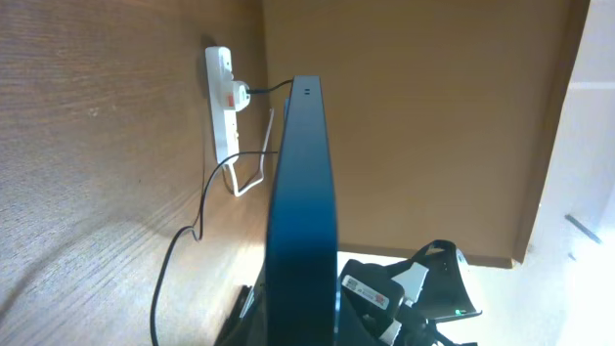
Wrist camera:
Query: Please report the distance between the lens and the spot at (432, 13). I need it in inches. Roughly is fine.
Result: Roughly 32 in from the viewpoint.
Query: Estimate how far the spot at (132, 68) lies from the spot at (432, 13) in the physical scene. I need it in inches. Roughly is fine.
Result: approx 29 in
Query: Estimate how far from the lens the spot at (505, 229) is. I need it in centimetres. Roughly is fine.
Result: It's 95 cm away.
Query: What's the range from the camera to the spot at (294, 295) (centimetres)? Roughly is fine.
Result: Around 6 cm.
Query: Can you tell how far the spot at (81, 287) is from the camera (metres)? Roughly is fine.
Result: Its depth is about 0.29 m.
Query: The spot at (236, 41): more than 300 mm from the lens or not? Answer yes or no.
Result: Yes.
